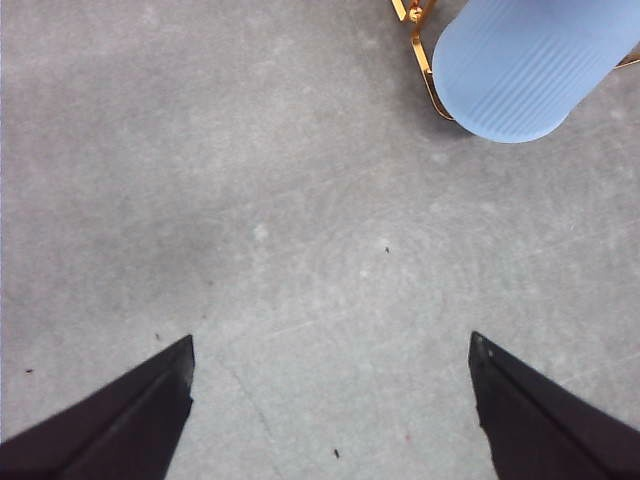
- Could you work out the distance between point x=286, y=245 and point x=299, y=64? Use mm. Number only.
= 120
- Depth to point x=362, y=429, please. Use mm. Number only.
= 273
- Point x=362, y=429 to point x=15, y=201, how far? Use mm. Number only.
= 249
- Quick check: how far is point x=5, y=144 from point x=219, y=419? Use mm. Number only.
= 211
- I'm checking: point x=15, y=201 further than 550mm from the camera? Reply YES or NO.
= NO
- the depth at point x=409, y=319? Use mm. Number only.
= 284
